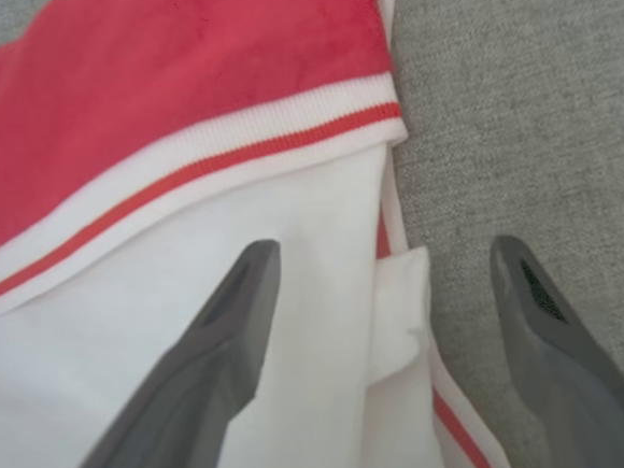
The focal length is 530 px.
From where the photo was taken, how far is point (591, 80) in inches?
4.23

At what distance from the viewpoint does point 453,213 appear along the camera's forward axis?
0.388 ft

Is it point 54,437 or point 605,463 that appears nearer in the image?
point 605,463

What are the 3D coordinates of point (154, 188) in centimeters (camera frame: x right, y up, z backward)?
(-3.6, 1.1, -13.3)

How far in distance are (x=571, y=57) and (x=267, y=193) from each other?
7.5cm

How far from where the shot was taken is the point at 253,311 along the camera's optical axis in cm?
9.2

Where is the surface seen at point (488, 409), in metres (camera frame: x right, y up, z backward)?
(0.040, -0.040, -0.115)

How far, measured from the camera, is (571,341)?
0.249 ft

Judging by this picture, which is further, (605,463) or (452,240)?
(452,240)

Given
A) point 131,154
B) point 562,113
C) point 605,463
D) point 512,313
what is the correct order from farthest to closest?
point 131,154 → point 562,113 → point 512,313 → point 605,463

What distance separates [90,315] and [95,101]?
2.07 inches

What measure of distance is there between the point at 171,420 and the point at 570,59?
10.5 centimetres

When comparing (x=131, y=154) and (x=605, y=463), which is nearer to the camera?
(x=605, y=463)

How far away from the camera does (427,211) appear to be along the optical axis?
12.1cm

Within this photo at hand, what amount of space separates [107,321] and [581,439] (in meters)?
0.114

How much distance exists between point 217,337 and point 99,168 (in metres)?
0.073

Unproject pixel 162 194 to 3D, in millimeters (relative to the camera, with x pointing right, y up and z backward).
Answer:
(-34, 9, -132)

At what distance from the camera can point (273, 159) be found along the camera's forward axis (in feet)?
0.408

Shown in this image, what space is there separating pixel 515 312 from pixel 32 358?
0.122 meters

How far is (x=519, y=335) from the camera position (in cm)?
8.4

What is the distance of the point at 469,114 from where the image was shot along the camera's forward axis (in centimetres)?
11.7

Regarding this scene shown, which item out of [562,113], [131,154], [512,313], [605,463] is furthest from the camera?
[131,154]

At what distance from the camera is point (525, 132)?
11.3cm
